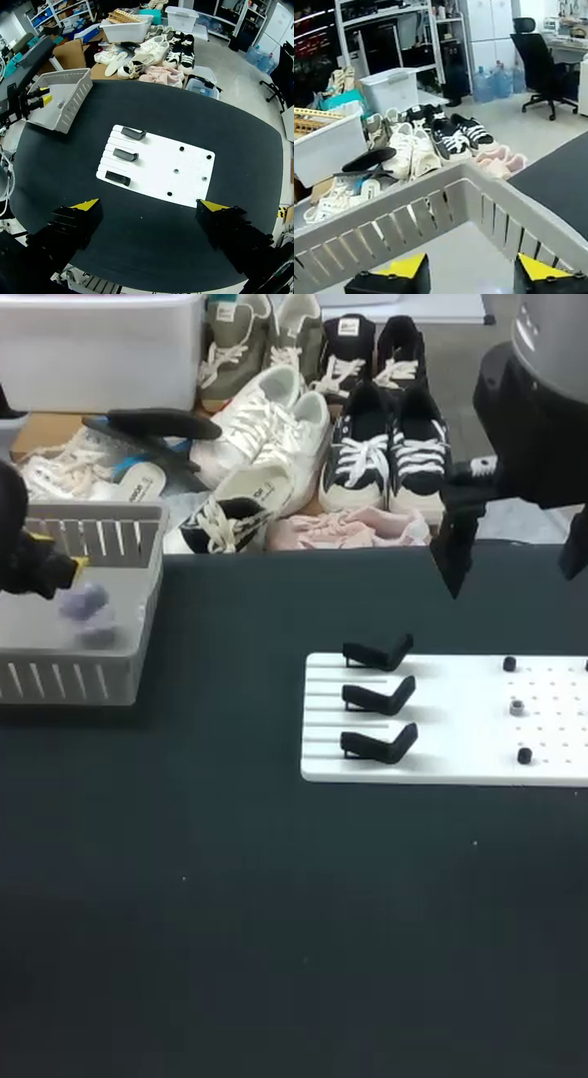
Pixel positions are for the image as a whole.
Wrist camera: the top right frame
Q: Which is nearer to us in this shot, point (311, 11) or the basket seen at (470, 200)?
A: basket seen at (470, 200)
Q: Which object lies further away from the lens, point (423, 83) or point (400, 242)?
A: point (423, 83)
Q: How far into the scene is point (547, 121), counting from the camera? Report lengths in metres. Digits only.
A: 2.21
Q: Say the depth of point (459, 169). Report lengths in metres. Digits only.
A: 0.24
Q: Range to point (369, 225)? Report lengths in metres. Digits only.
A: 0.22
Q: For this image, determine the depth of point (307, 61). Report lengths in metres. Digits only.
A: 2.74
